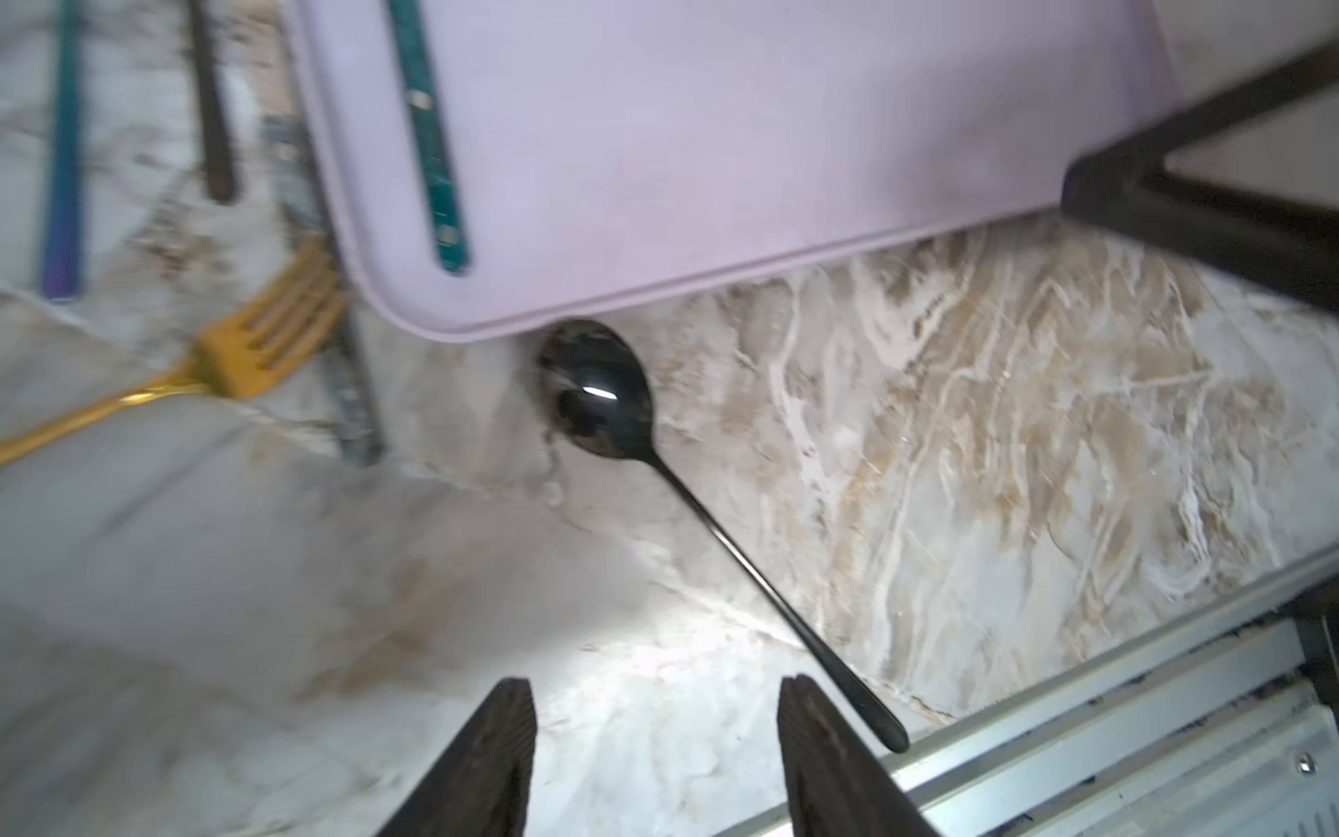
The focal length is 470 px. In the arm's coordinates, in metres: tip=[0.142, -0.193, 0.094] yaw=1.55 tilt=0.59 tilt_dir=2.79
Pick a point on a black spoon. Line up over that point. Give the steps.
Black spoon: pixel (598, 395)
Where the gripper would land: (614, 595)
Gap right in the picture: about -0.007 m
Gap up in the picture: about 0.071 m
Picture right, in the arm's axes = (cos(yaw), sin(yaw)) = (cos(1.55), sin(1.55)) = (0.021, 1.000)
Picture up, in the arm's axes = (-sin(yaw), cos(yaw)) = (-1.000, 0.021)
Move = gap right * picture right + gap up * picture up = -0.007 * (0.021, 1.000) + 0.071 * (-1.000, 0.021) = (-0.071, -0.006) m
New position = tip + move = (0.142, -0.193) + (-0.071, -0.006) = (0.071, -0.199) m
Length of the move = sqrt((-0.071)^2 + (-0.006)^2) = 0.071 m
Lined up before moving (within 0.02 m)? 0.071 >= 0.02, so no
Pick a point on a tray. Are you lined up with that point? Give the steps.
Tray: pixel (724, 182)
Where the gripper would land: (614, 595)
Gap right in the picture: about 0.045 m
Gap up in the picture: about 0.158 m
Picture right, in the arm's axes = (cos(yaw), sin(yaw)) = (cos(1.55), sin(1.55)) = (0.021, 1.000)
Picture up, in the arm's axes = (-sin(yaw), cos(yaw)) = (-1.000, 0.021)
Move = gap right * picture right + gap up * picture up = 0.045 * (0.021, 1.000) + 0.158 * (-1.000, 0.021) = (-0.157, 0.048) m
New position = tip + move = (0.142, -0.193) + (-0.157, 0.048) = (-0.015, -0.145) m
Length of the move = sqrt((-0.157)^2 + 0.048^2) = 0.164 m
Lined up (within 0.02 m)? 0.164 >= 0.02, so no
